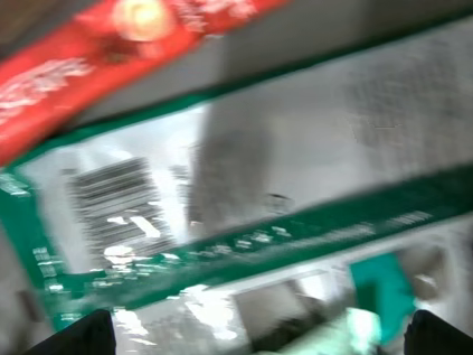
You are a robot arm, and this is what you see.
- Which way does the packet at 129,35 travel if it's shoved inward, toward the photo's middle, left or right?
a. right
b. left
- a. right
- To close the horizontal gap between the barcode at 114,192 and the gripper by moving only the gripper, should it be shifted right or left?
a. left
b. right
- a. left
